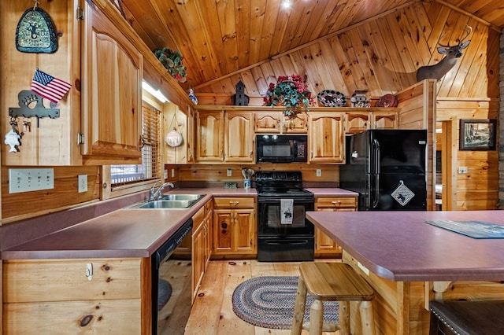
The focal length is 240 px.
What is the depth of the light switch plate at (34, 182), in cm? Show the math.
Endpoints: (8, 180), (54, 180)
Actual size ~ 21.2 cm
Apparent size = 54 - 8 = 46 px
Distance from the camera = focal length * actual size / apparent size = 240 * 21.2 / 46 = 110.6 cm
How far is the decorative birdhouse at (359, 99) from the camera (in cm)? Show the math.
Endpoints: (350, 99), (369, 99)
Actual size ~ 27.9 cm
Apparent size = 369 - 350 = 19 px
Distance from the camera = focal length * actual size / apparent size = 240 * 27.9 / 19 = 352.4 cm
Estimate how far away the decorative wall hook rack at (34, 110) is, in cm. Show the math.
Endpoints: (17, 94), (59, 117)
Actual size ~ 18.7 cm
Apparent size = sqrt((59 - 17)**2 + (117 - 94)**2) = 48 px
Distance from the camera = focal length * actual size / apparent size = 240 * 18.7 / 48 = 93.5 cm
